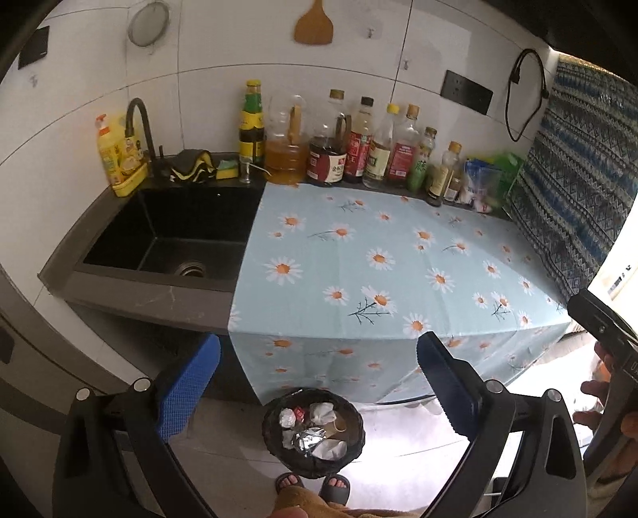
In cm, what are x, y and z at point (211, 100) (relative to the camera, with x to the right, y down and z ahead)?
(-29.9, -45.6, 51.7)

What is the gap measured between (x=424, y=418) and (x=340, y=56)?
1470 mm

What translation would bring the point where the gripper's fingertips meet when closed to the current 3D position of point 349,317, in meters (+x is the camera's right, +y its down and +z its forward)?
(0.046, 0.044, 0.245)

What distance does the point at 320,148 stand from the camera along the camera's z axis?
1.815 ft

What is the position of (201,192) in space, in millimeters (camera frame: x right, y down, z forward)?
(-318, -199, 588)

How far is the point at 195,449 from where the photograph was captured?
764 millimetres

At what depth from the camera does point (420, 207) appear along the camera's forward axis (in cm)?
63.0

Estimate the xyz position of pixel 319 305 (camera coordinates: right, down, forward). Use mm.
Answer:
(-1, 62, 384)

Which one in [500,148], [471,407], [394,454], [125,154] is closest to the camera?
[471,407]

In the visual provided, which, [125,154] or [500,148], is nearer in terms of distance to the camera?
[125,154]

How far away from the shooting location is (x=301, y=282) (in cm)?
41.0

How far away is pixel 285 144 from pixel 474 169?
1.848ft

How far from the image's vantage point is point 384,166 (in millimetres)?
599

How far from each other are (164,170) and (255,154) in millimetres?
294

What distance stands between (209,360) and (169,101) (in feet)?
2.486

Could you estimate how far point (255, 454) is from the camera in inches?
31.83

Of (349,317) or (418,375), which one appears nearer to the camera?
(349,317)

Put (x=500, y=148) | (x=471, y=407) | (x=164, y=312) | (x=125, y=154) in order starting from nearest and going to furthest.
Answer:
(x=471, y=407) → (x=164, y=312) → (x=125, y=154) → (x=500, y=148)

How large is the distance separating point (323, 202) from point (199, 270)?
0.385 m

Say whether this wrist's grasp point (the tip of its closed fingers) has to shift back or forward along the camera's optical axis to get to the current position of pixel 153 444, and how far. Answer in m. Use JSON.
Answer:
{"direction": "back", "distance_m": 0.088}

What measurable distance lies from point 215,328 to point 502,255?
695 millimetres

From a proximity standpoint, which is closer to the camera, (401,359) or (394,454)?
(401,359)

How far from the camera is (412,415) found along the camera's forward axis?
99.4 centimetres

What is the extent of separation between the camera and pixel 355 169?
62.7cm

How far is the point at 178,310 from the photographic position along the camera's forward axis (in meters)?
0.345

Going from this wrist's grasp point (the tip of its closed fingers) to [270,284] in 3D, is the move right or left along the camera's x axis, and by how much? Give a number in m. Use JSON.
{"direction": "left", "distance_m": 0.080}

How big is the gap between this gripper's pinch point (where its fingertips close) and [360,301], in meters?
0.277
